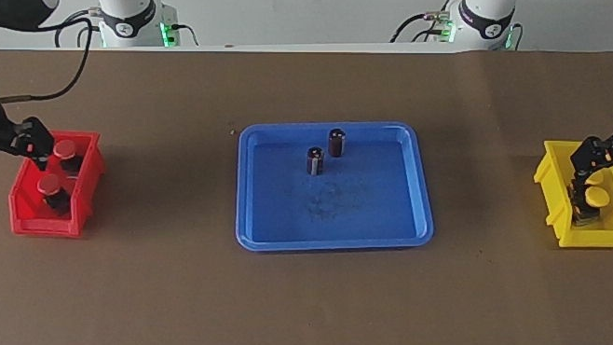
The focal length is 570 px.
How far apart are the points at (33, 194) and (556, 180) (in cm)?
90.1
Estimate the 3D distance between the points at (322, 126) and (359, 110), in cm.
9.8
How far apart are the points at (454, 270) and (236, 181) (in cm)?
40.6
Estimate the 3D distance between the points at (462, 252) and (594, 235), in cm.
21.7
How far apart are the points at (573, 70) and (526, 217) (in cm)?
40.6
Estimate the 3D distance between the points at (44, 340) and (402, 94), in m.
0.79
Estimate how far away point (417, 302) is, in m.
0.92
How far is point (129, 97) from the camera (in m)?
1.16
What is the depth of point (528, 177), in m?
1.05
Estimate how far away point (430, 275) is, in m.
0.95
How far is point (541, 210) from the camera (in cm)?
101.5
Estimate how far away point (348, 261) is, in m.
0.96
